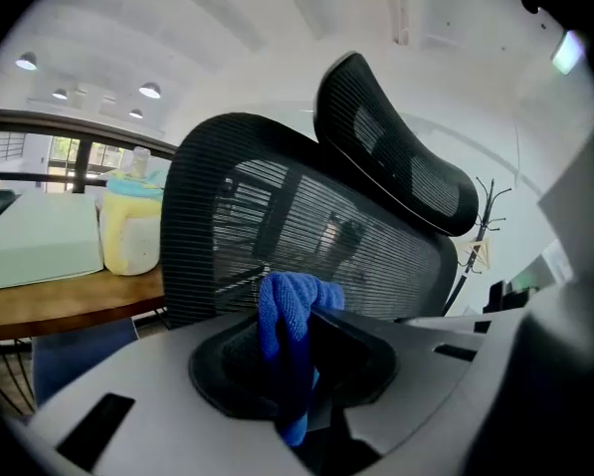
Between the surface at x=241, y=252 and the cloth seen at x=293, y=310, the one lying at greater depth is the surface at x=241, y=252.
